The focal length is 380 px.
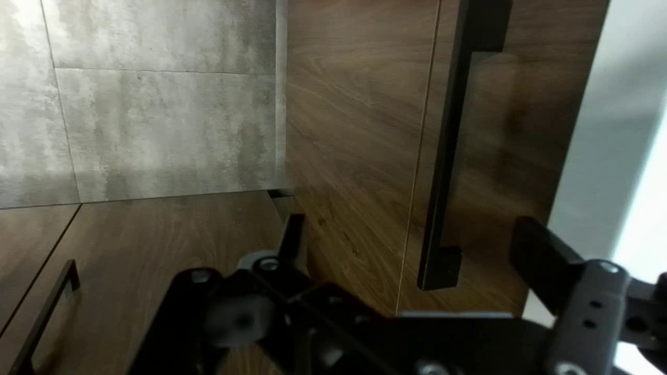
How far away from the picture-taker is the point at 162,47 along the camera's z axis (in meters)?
0.834

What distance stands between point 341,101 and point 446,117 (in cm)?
30.1

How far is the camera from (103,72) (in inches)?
32.02

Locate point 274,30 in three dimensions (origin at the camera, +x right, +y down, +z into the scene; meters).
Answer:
(-0.145, -0.372, 0.899)

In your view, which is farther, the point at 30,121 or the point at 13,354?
the point at 30,121

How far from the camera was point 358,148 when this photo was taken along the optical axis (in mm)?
497

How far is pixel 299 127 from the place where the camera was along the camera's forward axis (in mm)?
782

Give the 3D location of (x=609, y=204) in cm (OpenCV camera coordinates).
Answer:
(13.5, 0.8, 18.8)

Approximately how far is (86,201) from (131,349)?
58.9cm

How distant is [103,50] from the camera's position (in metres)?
0.800

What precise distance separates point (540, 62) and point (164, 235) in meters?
0.656

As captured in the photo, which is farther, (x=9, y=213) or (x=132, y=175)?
(x=132, y=175)

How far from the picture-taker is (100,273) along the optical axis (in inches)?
22.69

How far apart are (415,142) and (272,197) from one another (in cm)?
64.4

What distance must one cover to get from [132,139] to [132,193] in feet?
0.435

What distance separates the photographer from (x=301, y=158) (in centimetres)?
78.2

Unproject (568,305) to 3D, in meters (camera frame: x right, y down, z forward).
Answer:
(0.055, 0.028, 0.091)

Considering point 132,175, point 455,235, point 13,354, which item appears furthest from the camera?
point 132,175

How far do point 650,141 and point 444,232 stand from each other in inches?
7.06

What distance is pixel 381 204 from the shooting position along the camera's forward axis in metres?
0.448

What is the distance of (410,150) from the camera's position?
1.231 ft

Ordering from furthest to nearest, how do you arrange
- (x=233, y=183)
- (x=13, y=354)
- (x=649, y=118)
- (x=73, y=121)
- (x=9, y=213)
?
(x=233, y=183)
(x=73, y=121)
(x=9, y=213)
(x=13, y=354)
(x=649, y=118)
